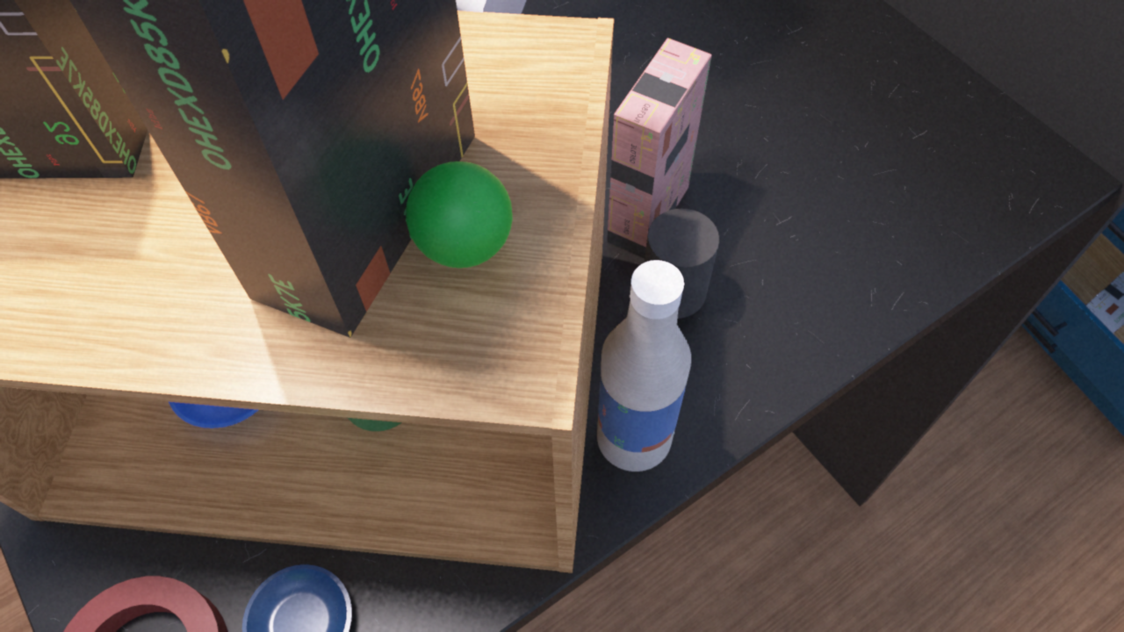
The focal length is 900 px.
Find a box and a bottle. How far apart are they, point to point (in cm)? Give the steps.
Box: at (655, 143), depth ~ 67.4 cm
Bottle: at (644, 372), depth ~ 57.3 cm
Difference across the image ~ 16.7 cm
Depth difference = 67.4 - 57.3 = 10.1 cm
Distance = sqrt(difference across the image**2 + depth difference**2) = sqrt(16.7**2 + 10.1**2) = 19.5 cm
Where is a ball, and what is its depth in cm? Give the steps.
Position in the image: (458, 214)
Edge pixels: (421, 176), (496, 251)
Size in the image = sqrt((496 - 421)**2 + (251 - 176)**2) = 106 px
True size ~ 5.3 cm
Depth = focal length * true size / size in the image = 900 * 5.3 / 106 = 45.0 cm
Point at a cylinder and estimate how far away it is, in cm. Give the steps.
Position in the image: (686, 252)
Edge pixels: (646, 254), (711, 270)
Size in the image = sqrt((711 - 646)**2 + (270 - 254)**2) = 67 px
True size ~ 5.4 cm
Depth = focal length * true size / size in the image = 900 * 5.4 / 67 = 72.5 cm
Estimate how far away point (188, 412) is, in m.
0.71
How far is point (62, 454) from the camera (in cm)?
70.7
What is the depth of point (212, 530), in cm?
67.6
